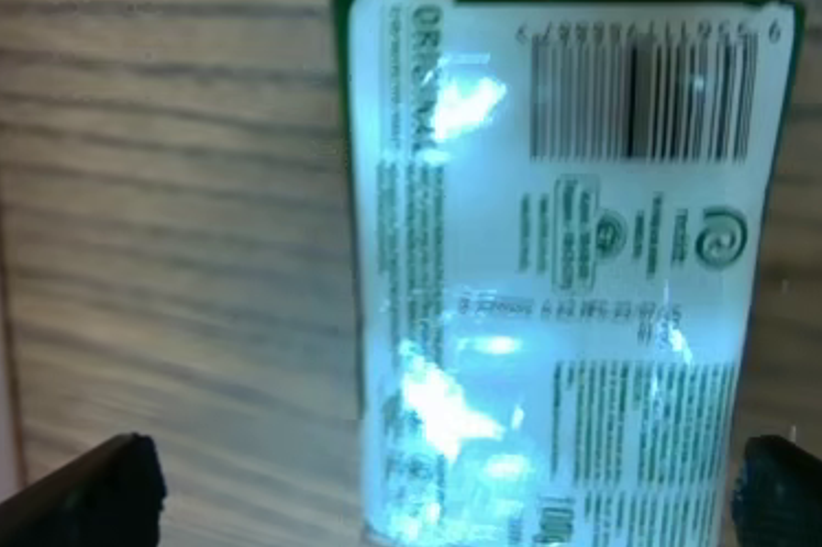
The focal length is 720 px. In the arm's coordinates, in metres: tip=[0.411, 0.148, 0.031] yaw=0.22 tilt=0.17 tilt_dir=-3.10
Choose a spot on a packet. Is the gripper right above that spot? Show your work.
Packet: pixel (568, 75)
Where the gripper would land: (445, 437)
Error right in the picture ~ 0.014 m
Error up in the picture ~ 0.052 m
Picture right, in the arm's axes = (cos(yaw), sin(yaw)) = (cos(0.22), sin(0.22)) = (0.976, 0.218)
Picture up, in the arm's axes = (-sin(yaw), cos(yaw)) = (-0.218, 0.976)
Move = error right * picture right + error up * picture up = 0.014 * (0.976, 0.218) + 0.052 * (-0.218, 0.976) = (0.002, 0.054) m
New position = tip + move = (0.411, 0.148) + (0.002, 0.054) = (0.413, 0.202) m
Distance to move = sqrt(0.002**2 + 0.054**2) = 0.054 m
Lined up (within 0.02 m)? 0.054 >= 0.02, so no
